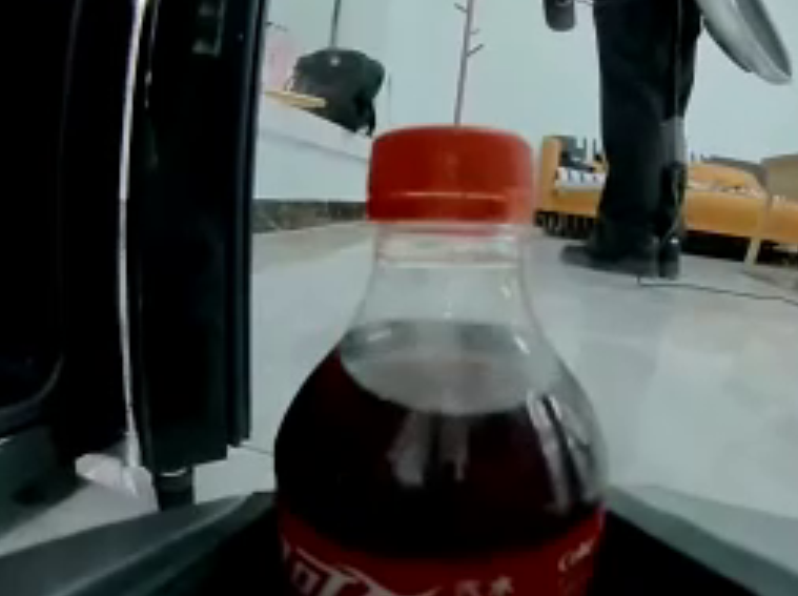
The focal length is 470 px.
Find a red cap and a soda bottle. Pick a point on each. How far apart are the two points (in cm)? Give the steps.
Red cap: pixel (458, 175), depth ~ 7.6 cm
Soda bottle: pixel (436, 455), depth ~ 6.6 cm
Gap in the image plane ~ 4.3 cm
Depth gap = 7.6 - 6.6 = 1.0 cm
Total distance = sqrt(gap in the image plane**2 + depth gap**2) = sqrt(4.3**2 + 1.0**2) = 4.4 cm
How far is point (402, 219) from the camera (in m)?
0.078
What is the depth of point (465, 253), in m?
0.079
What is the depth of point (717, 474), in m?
0.259
